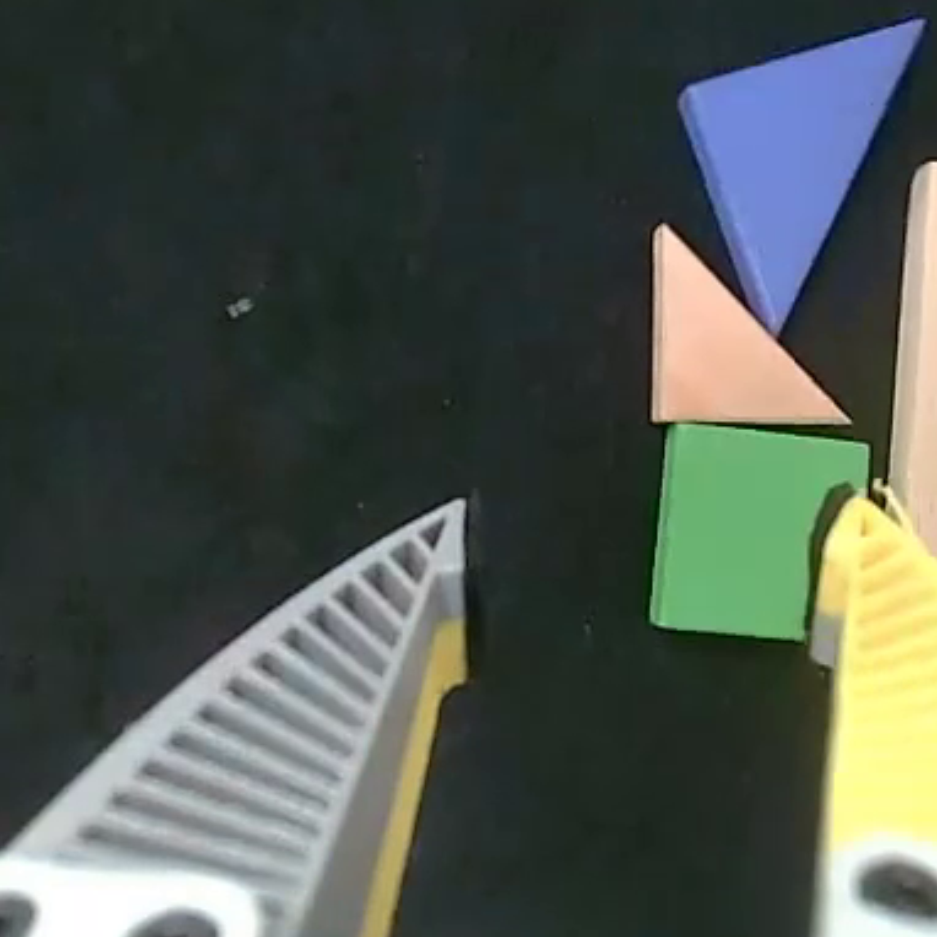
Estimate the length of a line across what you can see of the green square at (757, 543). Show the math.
Actual span ≈ 3.5 cm
Endpoints: (748, 636), (769, 431)
Span in pixels = √((769 − 748)² + (636 − 431)²) = 206 px
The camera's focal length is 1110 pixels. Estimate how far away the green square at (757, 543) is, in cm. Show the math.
Depth = focal length × actual span / span in pixels = 1110 × 3.5 / 206 = 18.9 cm
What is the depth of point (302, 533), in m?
0.191
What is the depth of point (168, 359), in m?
0.191
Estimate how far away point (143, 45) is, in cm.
19.6
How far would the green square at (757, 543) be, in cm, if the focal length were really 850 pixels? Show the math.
Depth = focal length × actual span / span in pixels = 850 × 3.5 / 206 = 14.4 cm
